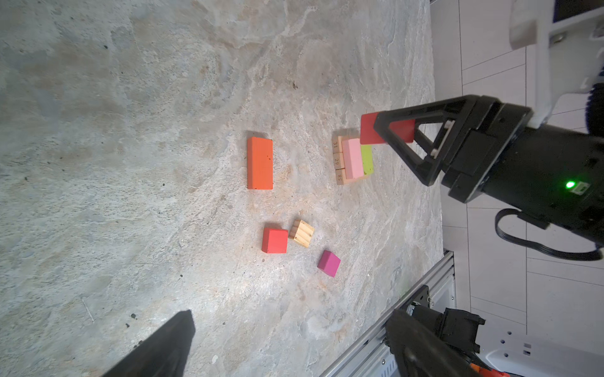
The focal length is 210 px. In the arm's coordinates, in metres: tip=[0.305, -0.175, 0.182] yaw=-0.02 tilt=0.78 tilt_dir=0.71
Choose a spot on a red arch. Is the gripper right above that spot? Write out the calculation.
Red arch: at (367, 129)
Spot straight below the gripper: (195, 254)
Gap right in the image ≈ 0.168 m
Gap up in the image ≈ 0.134 m
Image right, in the arm's axes = (cos(yaw), sin(yaw)) = (cos(-0.02), sin(-0.02)) = (1.000, -0.020)
Image up, in the arm's axes = (-sin(yaw), cos(yaw)) = (0.020, 1.000)
Move = gap right · image right + gap up · image up = 0.168 · (1.000, -0.020) + 0.134 · (0.020, 1.000) = (0.171, 0.131) m
Goal = tip + move = (0.305, -0.175) + (0.171, 0.131) = (0.476, -0.044) m
Distance to move = √(0.171² + 0.131²) = 0.215 m
Lined up (within 0.02 m)? 0.215 ≥ 0.02, so no
